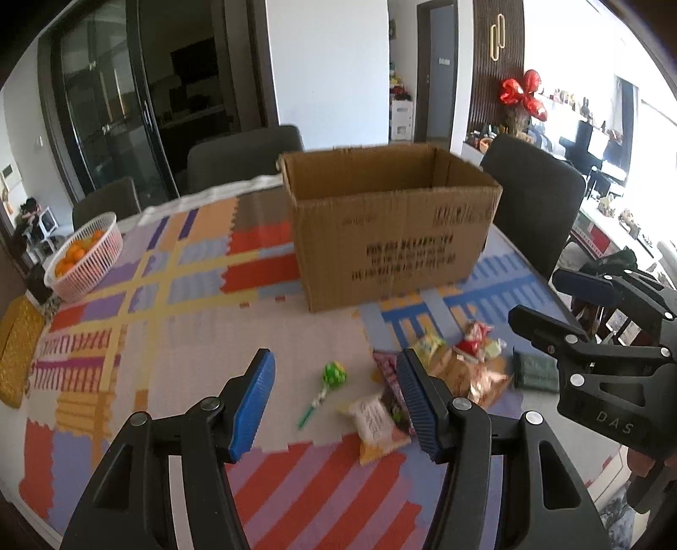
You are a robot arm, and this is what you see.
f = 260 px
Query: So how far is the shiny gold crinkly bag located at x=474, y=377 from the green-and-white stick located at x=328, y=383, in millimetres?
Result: About 141 mm apart.
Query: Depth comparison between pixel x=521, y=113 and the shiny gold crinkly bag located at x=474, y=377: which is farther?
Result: Pixel x=521, y=113 is farther.
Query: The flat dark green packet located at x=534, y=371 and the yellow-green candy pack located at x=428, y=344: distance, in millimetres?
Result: Somewhere around 142 mm.
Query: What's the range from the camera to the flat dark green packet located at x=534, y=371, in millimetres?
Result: I'd estimate 226 mm.
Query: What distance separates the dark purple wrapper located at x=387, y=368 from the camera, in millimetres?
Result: Estimated at 241 mm.
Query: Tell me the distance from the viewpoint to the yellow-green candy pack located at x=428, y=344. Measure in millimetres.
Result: The depth is 265 mm.
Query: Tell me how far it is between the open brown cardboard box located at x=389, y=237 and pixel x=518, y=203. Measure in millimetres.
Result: Best guess: 659 mm.
